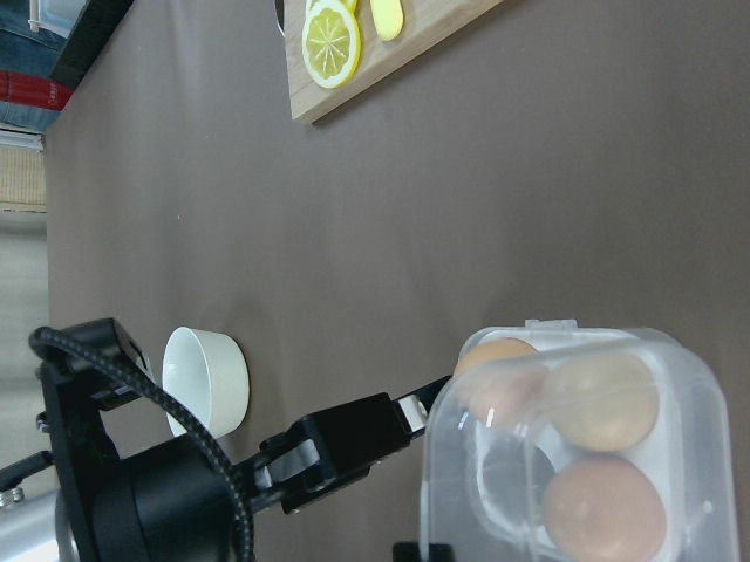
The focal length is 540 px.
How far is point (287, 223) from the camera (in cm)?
46.9
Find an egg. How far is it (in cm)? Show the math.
Pixel: (605, 515)
Endpoints: (543, 508), (663, 508)
Span in pixels = 663 - 543 = 120 px
True span: about 4.1 cm
Distance from the camera = focal length * true span / span in pixels = 540 * 4.1 / 120 = 18.4 cm
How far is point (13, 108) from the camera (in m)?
1.186
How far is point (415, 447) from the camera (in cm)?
35.4
